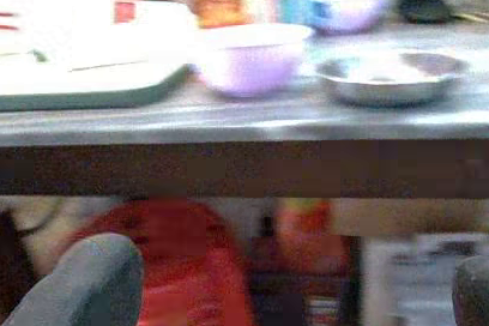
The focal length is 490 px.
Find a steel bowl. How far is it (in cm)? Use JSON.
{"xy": [398, 85], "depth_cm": 44.2}
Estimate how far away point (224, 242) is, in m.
0.800
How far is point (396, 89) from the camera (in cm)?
44.5
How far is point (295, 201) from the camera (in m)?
1.090
